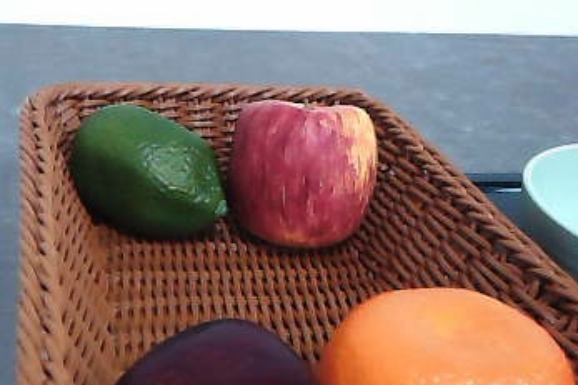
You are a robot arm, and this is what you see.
The green fruit is approximately 5.7 cm in width.
From one end to the other, the green fruit is roughly 8.0 cm.
The green fruit has a depth from the camera of 34.8 cm.
